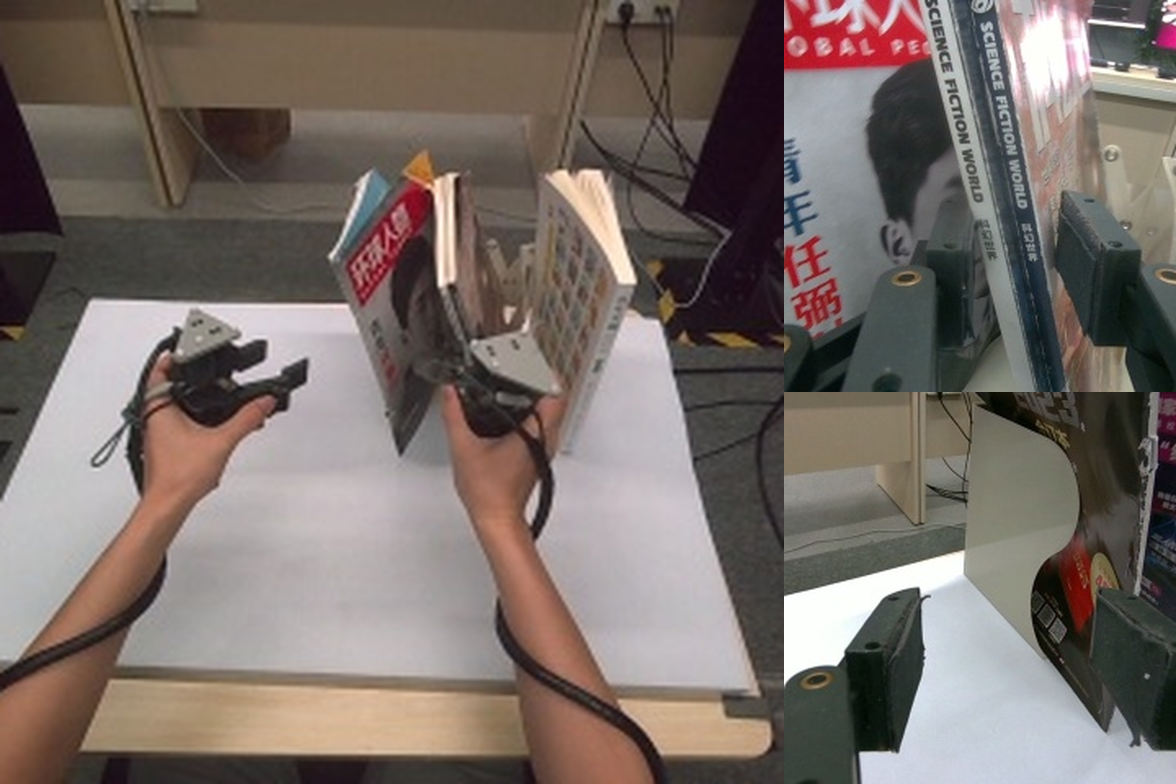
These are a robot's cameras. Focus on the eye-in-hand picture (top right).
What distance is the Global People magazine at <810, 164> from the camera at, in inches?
Looks like 5.4 in.
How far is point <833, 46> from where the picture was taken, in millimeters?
It's about 137 mm away.
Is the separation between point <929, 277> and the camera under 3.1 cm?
no
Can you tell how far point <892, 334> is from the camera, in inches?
About 2.1 in.
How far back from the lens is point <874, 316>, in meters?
It's roughly 0.058 m from the lens.
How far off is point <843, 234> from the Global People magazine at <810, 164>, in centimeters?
Just about 3.2 cm.
